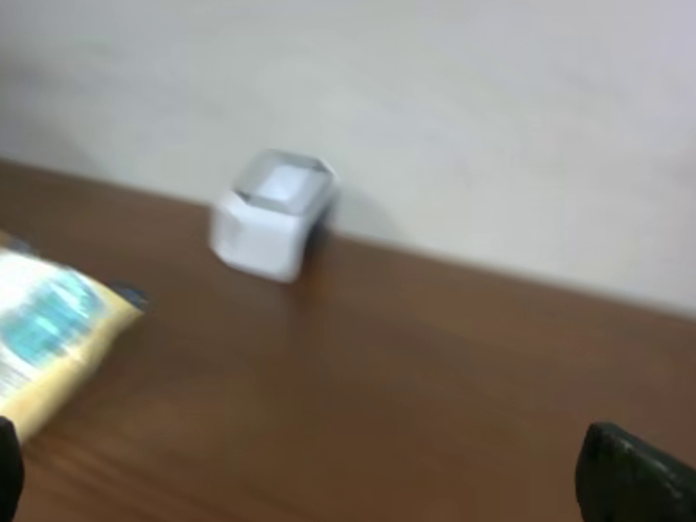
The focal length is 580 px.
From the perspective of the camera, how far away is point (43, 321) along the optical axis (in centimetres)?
36.1

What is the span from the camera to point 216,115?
670 mm

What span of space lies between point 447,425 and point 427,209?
0.292 metres

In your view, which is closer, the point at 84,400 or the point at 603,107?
the point at 84,400

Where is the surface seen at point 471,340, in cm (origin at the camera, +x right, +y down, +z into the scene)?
(10.3, 6.7, 49.9)

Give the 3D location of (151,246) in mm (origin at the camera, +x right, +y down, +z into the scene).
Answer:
(-206, -15, 585)

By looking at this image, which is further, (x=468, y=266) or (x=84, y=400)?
(x=468, y=266)

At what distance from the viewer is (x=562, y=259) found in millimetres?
616

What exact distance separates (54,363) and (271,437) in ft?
0.478

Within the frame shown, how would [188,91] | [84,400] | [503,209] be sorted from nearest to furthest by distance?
[84,400] < [503,209] < [188,91]

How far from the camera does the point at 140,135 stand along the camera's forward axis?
0.712 metres

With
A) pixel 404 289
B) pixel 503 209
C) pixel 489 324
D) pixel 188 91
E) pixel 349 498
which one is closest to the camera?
pixel 349 498

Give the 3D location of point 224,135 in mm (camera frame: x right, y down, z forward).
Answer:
(-150, -151, 676)

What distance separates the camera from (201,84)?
2.166 ft

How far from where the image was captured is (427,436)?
0.387 meters

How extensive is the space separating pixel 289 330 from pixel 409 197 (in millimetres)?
234

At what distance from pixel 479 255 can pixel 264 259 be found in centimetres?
23.9

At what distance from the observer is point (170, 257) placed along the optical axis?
570 millimetres

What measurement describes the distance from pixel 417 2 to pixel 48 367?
1.510 ft

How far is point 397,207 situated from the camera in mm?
648

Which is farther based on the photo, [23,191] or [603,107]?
[23,191]

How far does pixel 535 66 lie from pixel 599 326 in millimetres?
249

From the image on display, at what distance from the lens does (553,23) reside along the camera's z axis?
20.98 inches
